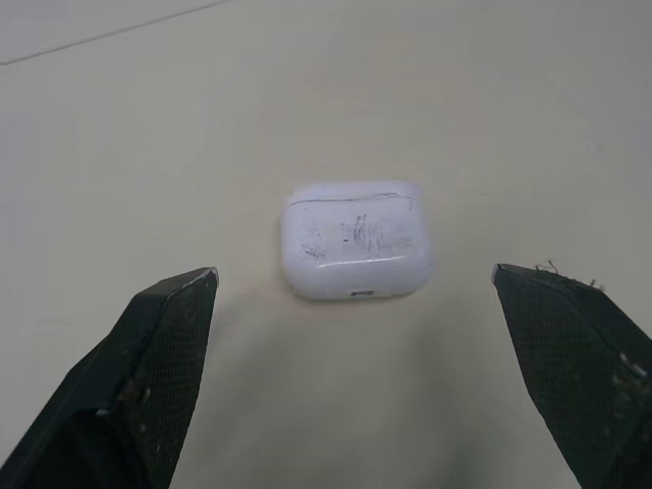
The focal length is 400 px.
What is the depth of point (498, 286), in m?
0.099
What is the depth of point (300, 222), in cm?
12.1
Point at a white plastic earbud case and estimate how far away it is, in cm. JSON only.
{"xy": [354, 236], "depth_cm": 11.9}
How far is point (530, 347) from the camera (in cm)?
8.3
